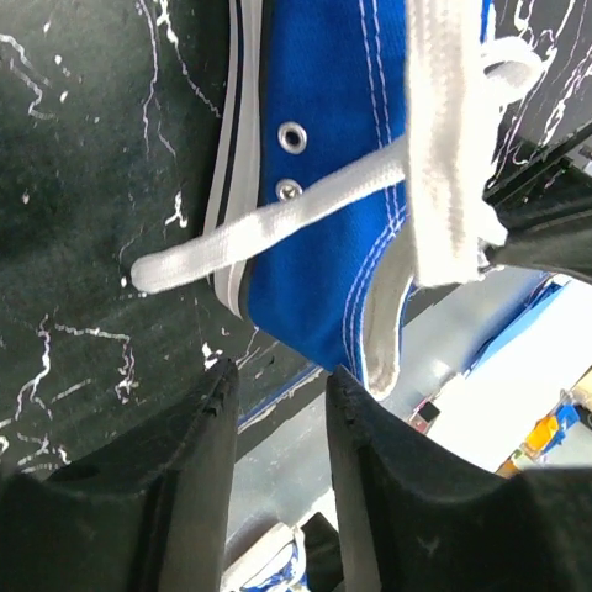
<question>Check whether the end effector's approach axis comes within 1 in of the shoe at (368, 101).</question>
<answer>no</answer>
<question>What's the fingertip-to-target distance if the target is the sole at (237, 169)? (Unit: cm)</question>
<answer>6.5 cm</answer>
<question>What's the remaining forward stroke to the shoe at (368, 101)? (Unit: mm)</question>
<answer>42 mm</answer>
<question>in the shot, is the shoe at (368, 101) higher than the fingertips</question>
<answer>yes</answer>
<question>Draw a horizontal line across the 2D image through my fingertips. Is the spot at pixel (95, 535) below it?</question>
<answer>yes</answer>
